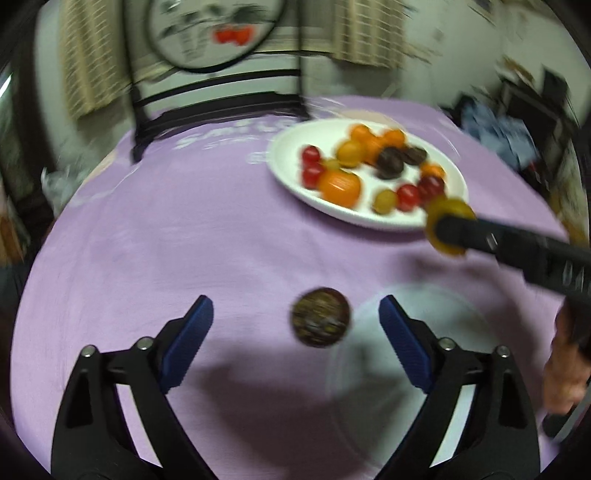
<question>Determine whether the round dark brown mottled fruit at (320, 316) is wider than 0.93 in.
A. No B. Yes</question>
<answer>B</answer>
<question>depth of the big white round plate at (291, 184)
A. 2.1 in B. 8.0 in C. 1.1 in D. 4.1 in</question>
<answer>B</answer>
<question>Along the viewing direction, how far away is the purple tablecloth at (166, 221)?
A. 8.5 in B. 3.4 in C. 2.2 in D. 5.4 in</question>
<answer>A</answer>
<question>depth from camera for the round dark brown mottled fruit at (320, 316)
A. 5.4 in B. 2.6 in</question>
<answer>A</answer>
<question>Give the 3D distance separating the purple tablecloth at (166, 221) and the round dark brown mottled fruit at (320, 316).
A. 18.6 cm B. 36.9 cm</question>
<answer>A</answer>
